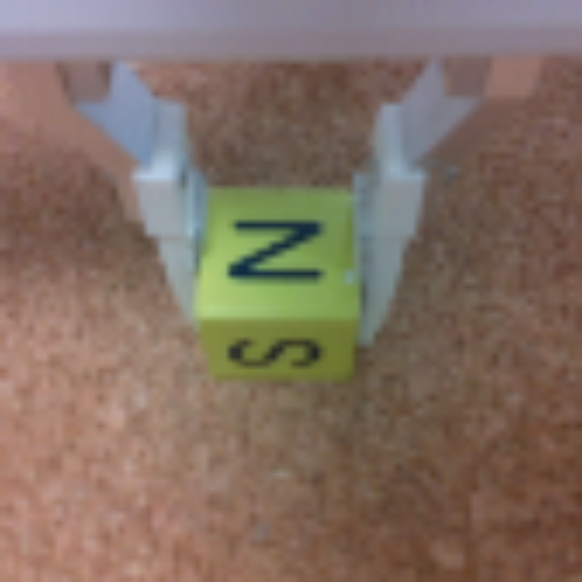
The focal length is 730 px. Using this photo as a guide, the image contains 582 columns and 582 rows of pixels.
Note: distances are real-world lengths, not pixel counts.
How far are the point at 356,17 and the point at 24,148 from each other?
0.17 meters

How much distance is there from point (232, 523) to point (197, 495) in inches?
0.41

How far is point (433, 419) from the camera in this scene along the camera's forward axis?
0.17 m

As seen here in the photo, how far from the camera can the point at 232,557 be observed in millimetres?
159

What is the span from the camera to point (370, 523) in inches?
6.31

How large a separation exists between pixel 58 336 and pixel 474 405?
107 millimetres

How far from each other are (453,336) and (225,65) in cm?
12.2

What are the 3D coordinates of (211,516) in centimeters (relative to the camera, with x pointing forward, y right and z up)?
(16.3, -1.9, -5.0)

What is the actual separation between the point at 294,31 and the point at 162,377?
11.4 cm

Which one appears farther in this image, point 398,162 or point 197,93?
point 197,93

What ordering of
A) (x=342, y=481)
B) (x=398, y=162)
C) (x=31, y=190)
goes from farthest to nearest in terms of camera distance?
(x=31, y=190)
(x=342, y=481)
(x=398, y=162)

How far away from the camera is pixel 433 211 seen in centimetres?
20.5

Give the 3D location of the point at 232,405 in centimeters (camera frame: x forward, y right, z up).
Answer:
(17.7, -1.6, -2.8)

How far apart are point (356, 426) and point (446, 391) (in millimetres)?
23

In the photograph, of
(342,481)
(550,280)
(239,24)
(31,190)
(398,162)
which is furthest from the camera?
(31,190)

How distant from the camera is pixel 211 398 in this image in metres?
0.18

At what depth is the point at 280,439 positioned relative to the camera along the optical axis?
172 millimetres

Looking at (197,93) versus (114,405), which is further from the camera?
(197,93)

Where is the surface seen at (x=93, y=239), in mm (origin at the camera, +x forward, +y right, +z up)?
(207, -58, 15)

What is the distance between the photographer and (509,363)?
179 millimetres

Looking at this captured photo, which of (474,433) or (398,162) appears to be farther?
(474,433)

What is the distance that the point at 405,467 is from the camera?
0.17 m

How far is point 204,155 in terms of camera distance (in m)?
0.22
